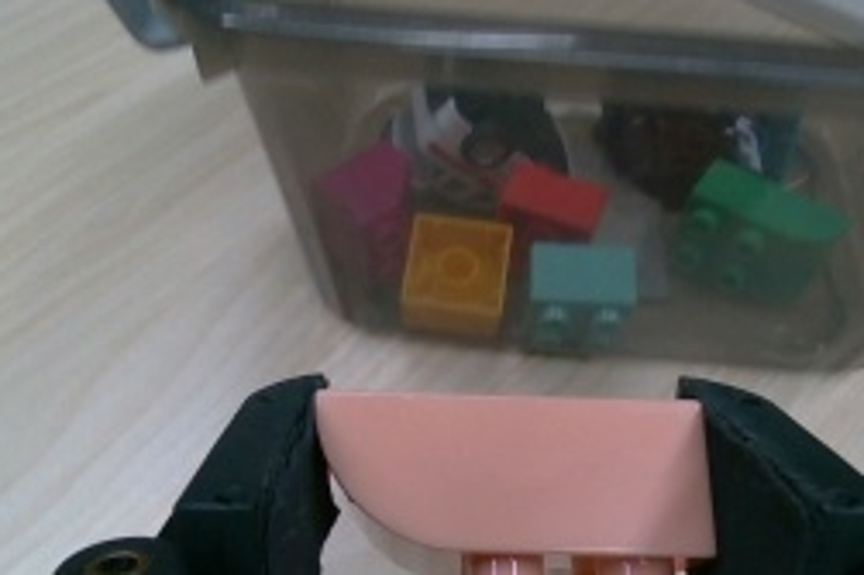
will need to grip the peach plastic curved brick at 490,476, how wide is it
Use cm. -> 1.8 cm
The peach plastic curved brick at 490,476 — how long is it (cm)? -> 4.3 cm
